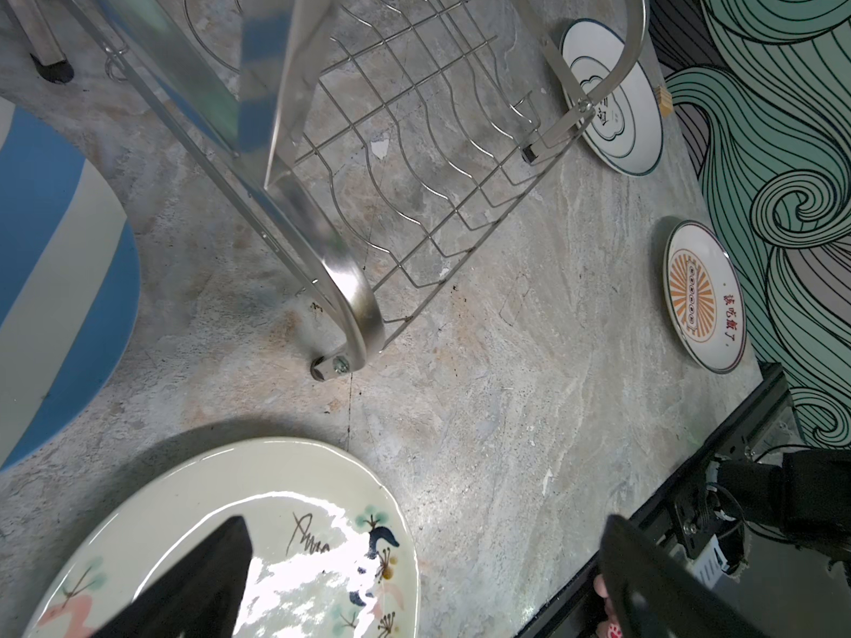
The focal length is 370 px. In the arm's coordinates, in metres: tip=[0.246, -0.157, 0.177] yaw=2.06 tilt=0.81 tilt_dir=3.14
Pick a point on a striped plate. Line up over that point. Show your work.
Striped plate: pixel (26, 267)
Going straight down, the gripper lands at: (310, 463)
Error right in the image ≈ -0.149 m
Error up in the image ≈ 0.099 m
Image right, in the arm's axes = (cos(yaw), sin(yaw)) = (cos(2.06), sin(2.06)) = (-0.470, 0.883)
Image up, in the arm's axes = (-sin(yaw), cos(yaw)) = (-0.883, -0.470)
Move = error right × image right + error up × image up = -0.149 × (-0.470, 0.883) + 0.099 × (-0.883, -0.470) = (-0.017, -0.178) m
Goal = tip + move = (0.246, -0.157) + (-0.017, -0.178) = (0.229, -0.335) m
Length of the move = √((-0.017)² + (-0.178)²) = 0.179 m
Lined up already (within 0.02 m)? 0.179 ≥ 0.02, so no
